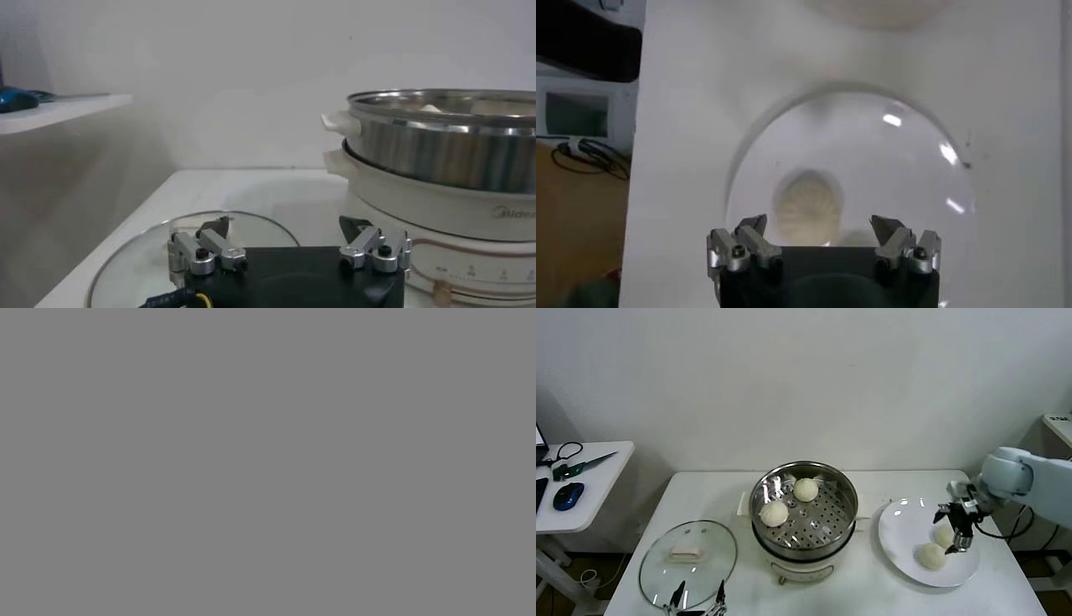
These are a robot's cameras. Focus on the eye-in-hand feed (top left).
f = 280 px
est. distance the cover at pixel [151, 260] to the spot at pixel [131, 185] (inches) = 18
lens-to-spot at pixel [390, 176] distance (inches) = 12
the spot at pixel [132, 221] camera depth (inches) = 20
